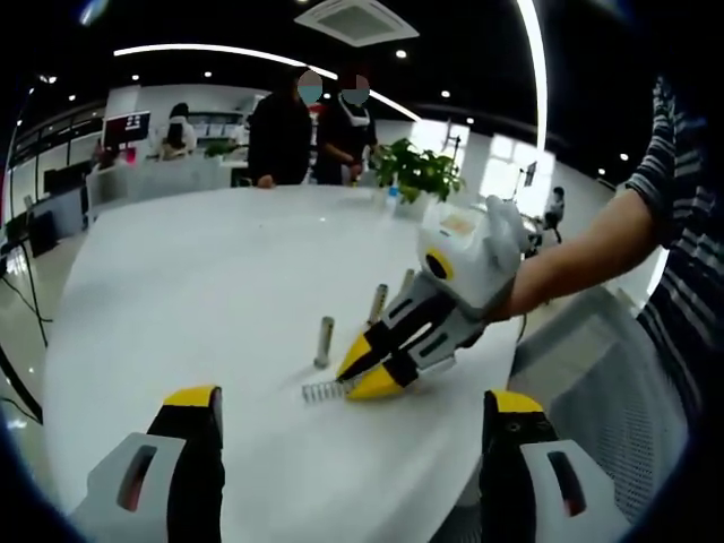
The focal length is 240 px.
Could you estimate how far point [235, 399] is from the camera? I'd say 170 millimetres.
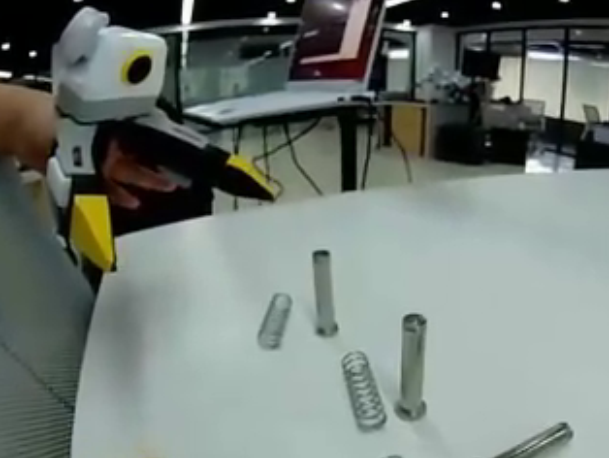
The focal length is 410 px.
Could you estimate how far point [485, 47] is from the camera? I'd say 5399 millimetres.
